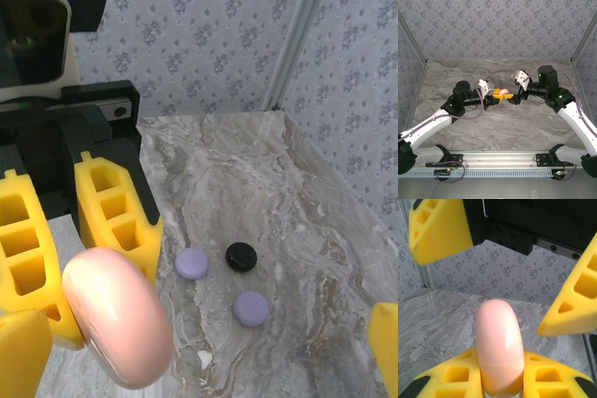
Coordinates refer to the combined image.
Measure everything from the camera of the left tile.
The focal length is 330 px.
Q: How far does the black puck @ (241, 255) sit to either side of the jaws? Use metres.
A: Just about 0.06 metres right.
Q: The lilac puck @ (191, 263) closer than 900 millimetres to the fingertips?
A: yes
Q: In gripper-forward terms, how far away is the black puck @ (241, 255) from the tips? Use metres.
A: Roughly 0.34 metres.
